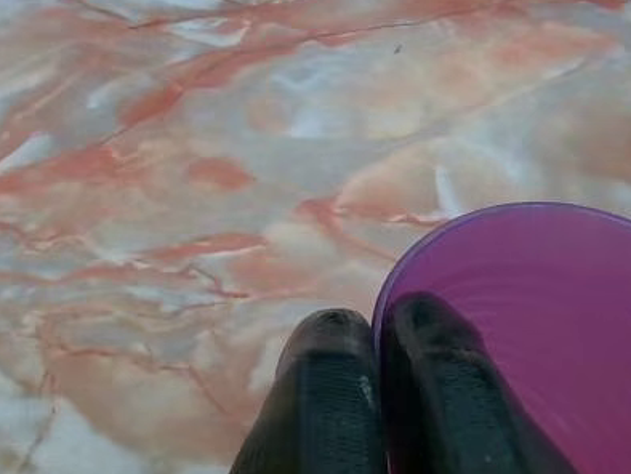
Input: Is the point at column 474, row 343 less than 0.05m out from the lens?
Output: No.
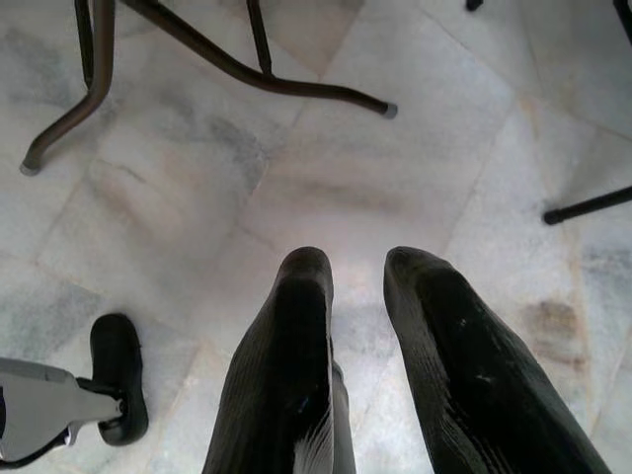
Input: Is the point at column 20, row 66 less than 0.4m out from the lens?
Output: No.
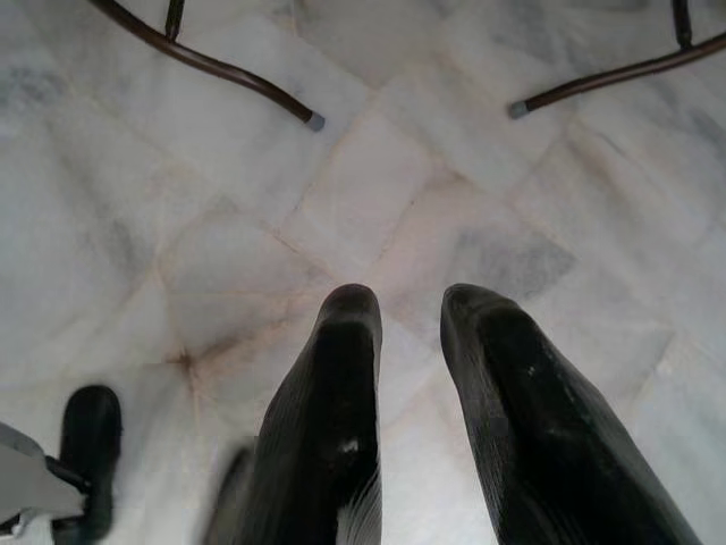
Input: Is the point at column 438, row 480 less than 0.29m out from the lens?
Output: No.
